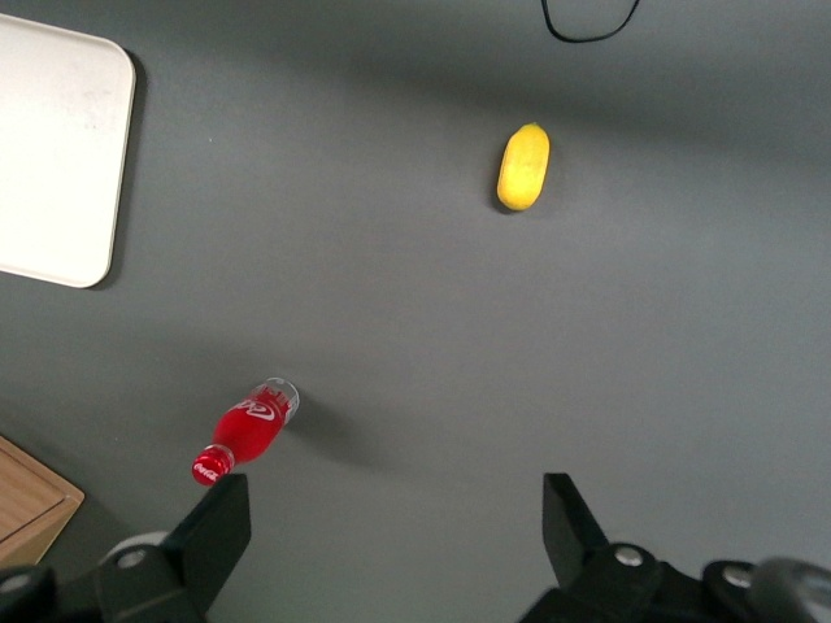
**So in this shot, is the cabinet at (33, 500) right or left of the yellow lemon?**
Left.

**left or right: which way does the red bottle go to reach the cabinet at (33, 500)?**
Left.

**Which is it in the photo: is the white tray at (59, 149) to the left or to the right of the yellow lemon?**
Left.

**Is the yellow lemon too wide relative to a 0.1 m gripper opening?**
No.

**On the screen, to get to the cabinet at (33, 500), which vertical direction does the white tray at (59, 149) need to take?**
Down.

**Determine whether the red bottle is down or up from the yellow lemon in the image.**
Down.

